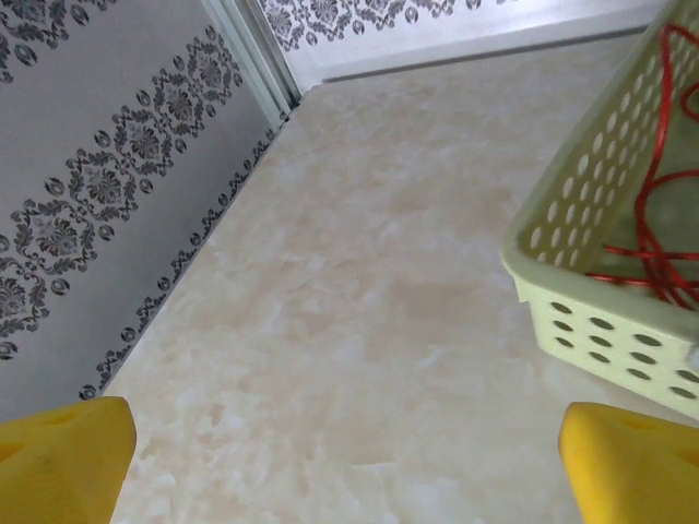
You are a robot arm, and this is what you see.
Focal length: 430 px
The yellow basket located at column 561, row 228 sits 14 centimetres from the gripper's fingertips.
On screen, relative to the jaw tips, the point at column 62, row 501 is lower.
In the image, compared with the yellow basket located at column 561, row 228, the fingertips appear lower.
